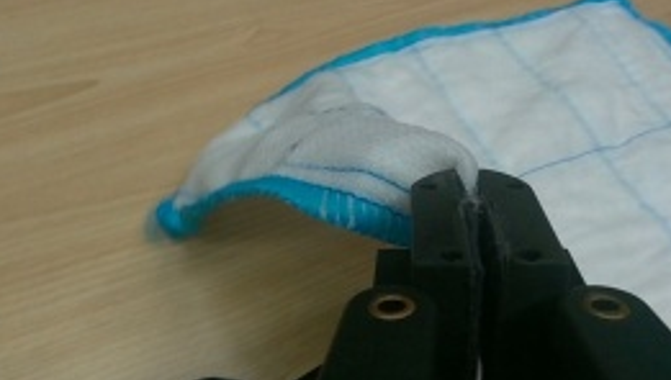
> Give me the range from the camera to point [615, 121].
It's roughly 23.4 cm from the lens.
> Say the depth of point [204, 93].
The camera is 24.0 cm from point [204, 93].
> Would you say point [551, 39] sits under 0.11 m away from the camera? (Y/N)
N.
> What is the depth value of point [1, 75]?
24.3 cm.
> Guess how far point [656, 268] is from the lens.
Maybe 18.8 cm.
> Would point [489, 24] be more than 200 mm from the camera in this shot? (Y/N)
Y.
